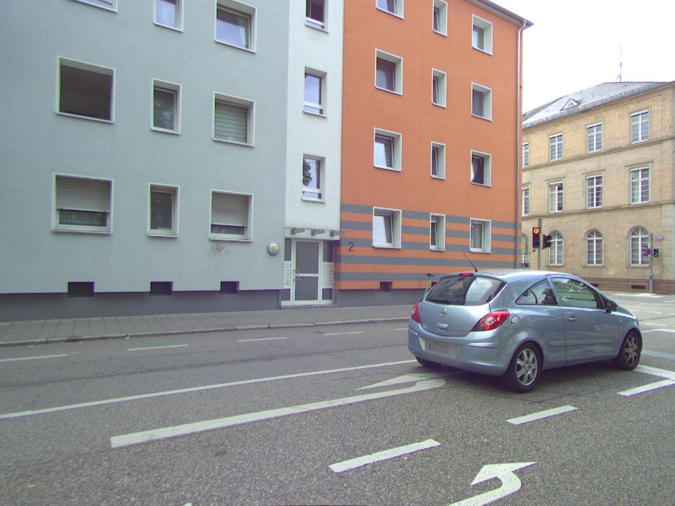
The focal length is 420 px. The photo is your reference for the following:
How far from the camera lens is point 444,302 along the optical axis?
536 cm

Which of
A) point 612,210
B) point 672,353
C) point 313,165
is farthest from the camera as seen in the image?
point 612,210

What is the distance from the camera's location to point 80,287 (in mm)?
10308

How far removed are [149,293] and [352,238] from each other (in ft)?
21.9

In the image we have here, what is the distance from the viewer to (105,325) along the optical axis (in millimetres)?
9015

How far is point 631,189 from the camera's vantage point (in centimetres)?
3089

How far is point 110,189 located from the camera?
34.2ft

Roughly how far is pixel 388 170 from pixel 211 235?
22.3 feet

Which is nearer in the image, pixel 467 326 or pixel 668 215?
pixel 467 326

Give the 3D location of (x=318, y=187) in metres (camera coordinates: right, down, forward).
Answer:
(-0.65, -2.13, 14.00)

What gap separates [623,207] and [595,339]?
30.6m

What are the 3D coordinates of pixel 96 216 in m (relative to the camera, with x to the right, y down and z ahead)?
(-6.26, -0.91, 10.62)

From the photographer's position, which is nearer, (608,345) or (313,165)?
(608,345)

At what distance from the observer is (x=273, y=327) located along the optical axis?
9700mm

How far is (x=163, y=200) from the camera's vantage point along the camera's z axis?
1150 centimetres

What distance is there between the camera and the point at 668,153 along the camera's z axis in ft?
94.1

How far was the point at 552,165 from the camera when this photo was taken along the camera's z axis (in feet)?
115

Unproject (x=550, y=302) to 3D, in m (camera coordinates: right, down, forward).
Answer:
(2.75, 0.62, 5.45)

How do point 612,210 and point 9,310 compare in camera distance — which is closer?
point 9,310

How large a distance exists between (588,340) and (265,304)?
902 centimetres

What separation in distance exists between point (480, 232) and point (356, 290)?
7047 millimetres

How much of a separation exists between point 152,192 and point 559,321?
10244 mm

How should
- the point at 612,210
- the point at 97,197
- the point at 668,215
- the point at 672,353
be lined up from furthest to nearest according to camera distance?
the point at 612,210 > the point at 668,215 > the point at 97,197 > the point at 672,353
